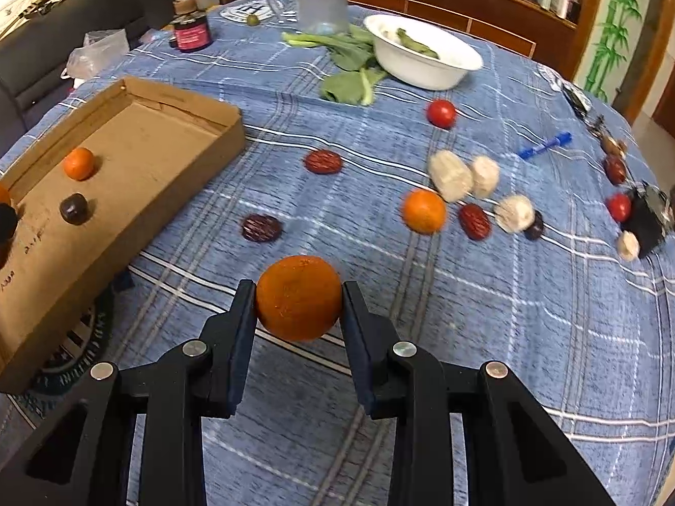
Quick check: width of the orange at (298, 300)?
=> approx. 3.1 centimetres
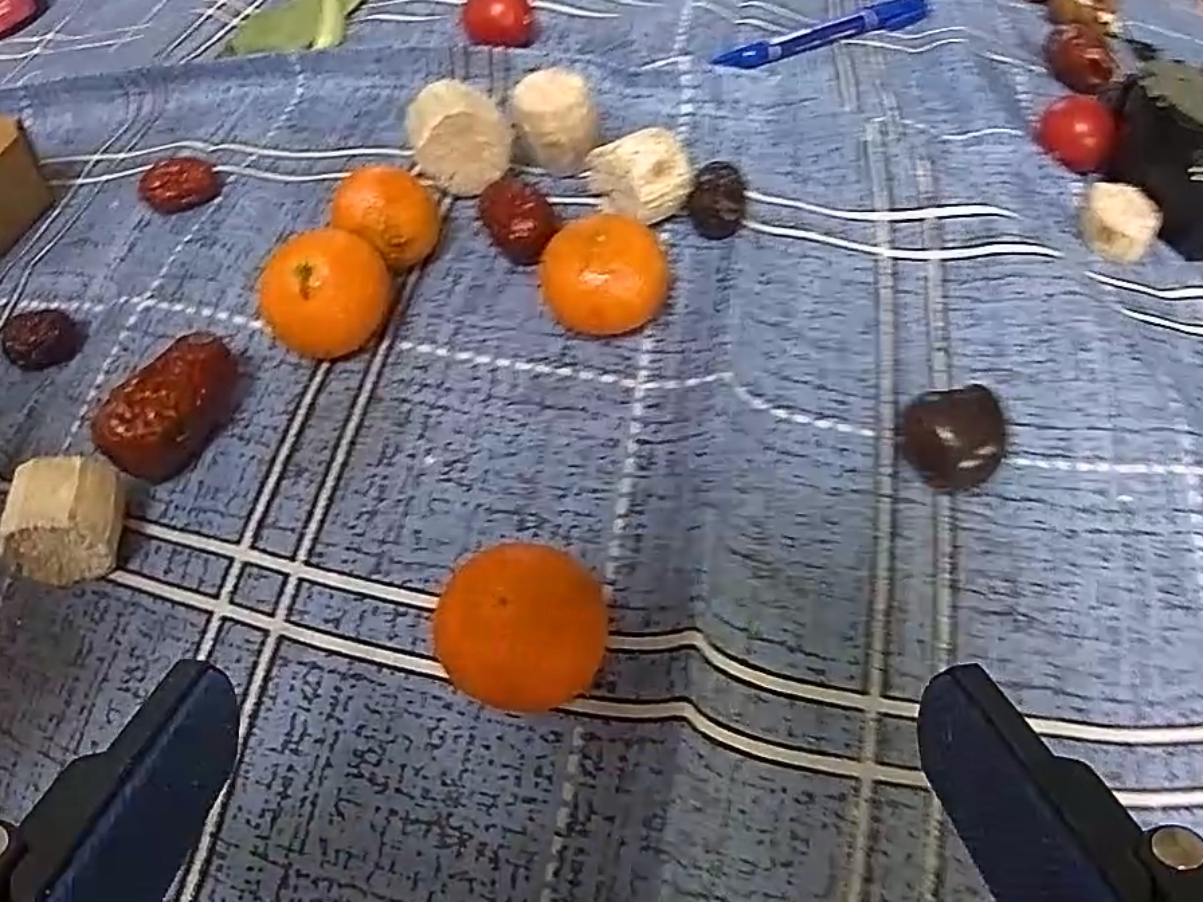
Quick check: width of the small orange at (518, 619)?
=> approx. 3.3 centimetres
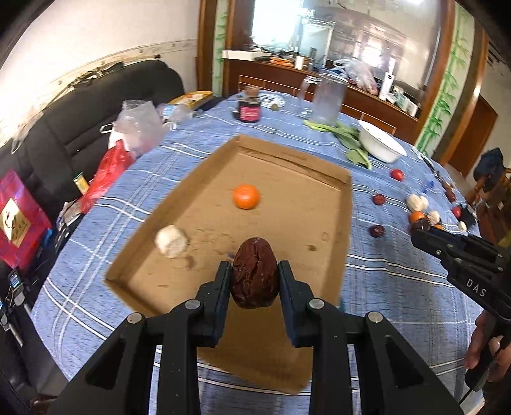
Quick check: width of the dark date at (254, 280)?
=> approx. 2.5 centimetres
